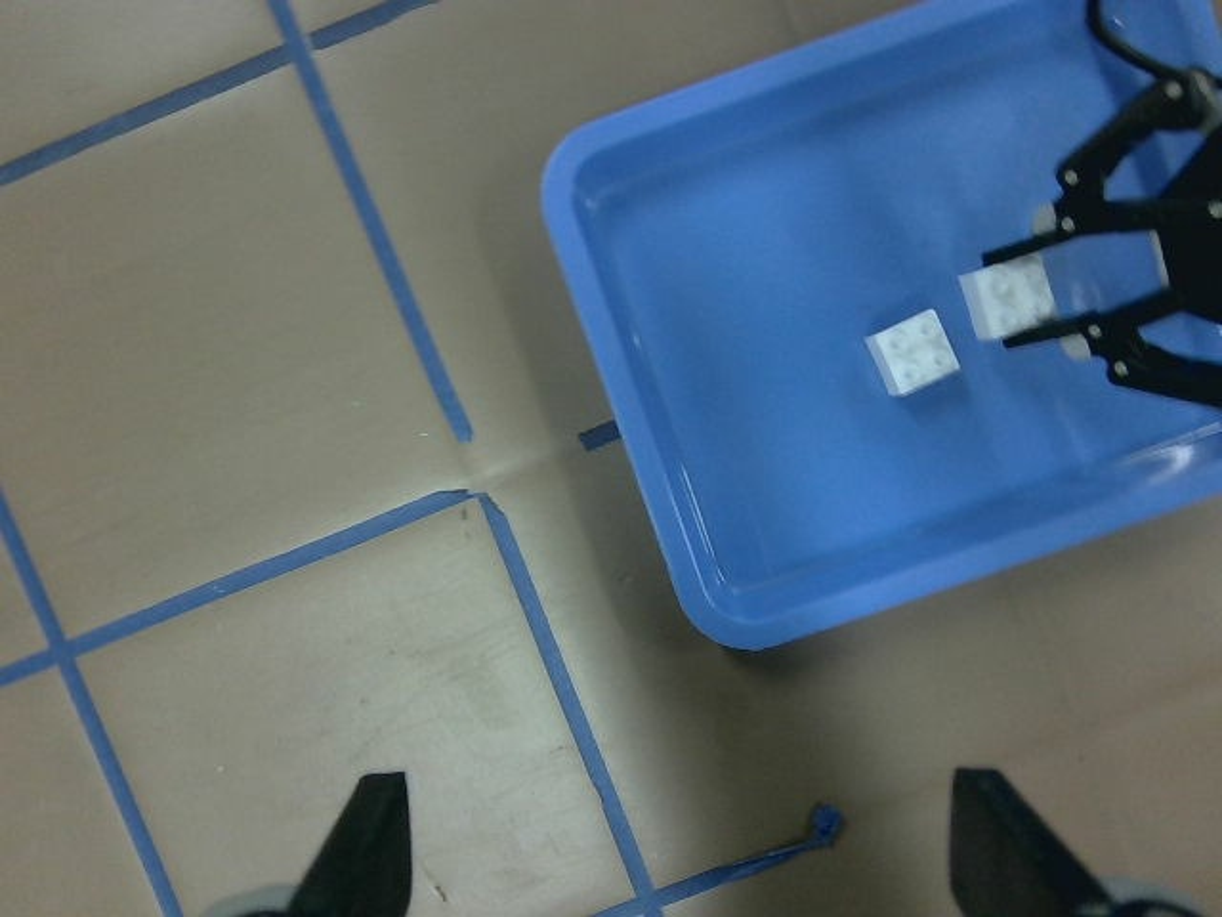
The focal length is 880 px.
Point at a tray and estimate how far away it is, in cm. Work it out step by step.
Location: (757, 218)
Opposite edges: (809, 46), (994, 572)
Apparent span = sqrt((994 - 809)^2 + (572 - 46)^2) = 558 px
Real span: about 26.6 cm
Depth = focal length * real span / apparent span = 880 * 26.6 / 558 = 41.9 cm
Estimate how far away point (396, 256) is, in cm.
46.7
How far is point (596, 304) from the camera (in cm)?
41.2
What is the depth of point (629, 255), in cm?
46.1
